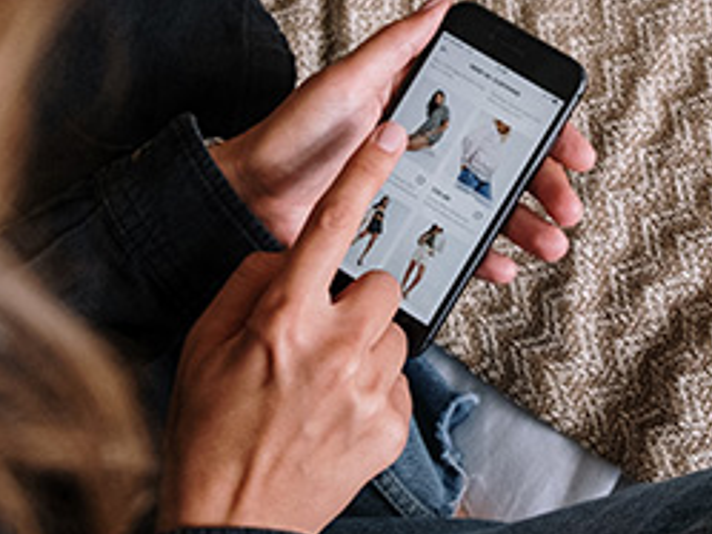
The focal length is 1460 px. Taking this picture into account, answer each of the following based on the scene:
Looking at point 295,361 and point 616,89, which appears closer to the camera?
point 295,361

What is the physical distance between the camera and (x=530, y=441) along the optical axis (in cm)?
81

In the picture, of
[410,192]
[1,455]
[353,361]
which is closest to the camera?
[1,455]

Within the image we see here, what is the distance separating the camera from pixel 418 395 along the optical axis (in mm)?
793

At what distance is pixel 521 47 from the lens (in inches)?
29.5

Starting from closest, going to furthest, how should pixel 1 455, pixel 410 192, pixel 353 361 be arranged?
pixel 1 455
pixel 353 361
pixel 410 192

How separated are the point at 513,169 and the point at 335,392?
0.63 ft

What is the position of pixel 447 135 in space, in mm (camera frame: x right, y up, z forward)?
(47, 67, 740)

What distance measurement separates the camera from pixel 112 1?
2.43 feet

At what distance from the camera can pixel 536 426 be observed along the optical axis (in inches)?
32.0

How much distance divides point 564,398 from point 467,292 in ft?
0.28

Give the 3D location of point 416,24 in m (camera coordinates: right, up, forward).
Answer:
(0.03, 0.13, 0.75)

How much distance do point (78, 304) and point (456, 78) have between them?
0.73 feet

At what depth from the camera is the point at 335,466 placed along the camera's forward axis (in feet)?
1.95

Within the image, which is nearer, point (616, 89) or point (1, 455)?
point (1, 455)

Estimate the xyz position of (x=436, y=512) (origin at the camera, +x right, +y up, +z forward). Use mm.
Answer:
(42, -128, 764)

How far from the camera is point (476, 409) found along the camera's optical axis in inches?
32.3

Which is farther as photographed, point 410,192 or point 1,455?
point 410,192

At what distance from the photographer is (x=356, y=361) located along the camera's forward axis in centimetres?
60

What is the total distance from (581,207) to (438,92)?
0.12 metres

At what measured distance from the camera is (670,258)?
2.66 feet

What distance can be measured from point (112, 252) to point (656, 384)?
30 cm
